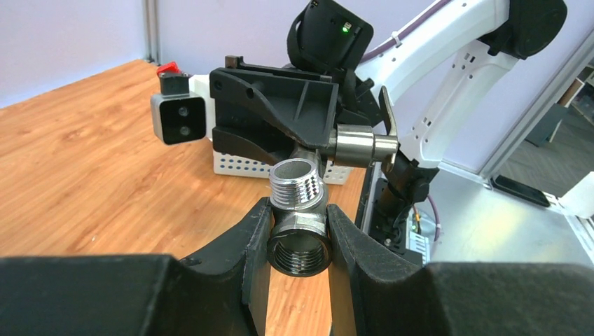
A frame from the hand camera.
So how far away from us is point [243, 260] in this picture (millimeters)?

about 77 millimeters

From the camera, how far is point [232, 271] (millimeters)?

about 64 millimeters

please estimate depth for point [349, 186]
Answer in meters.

about 0.648 meters

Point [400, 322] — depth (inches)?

about 1.9 inches

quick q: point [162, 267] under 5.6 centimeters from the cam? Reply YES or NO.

YES

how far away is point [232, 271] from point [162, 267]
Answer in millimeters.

about 29 millimeters

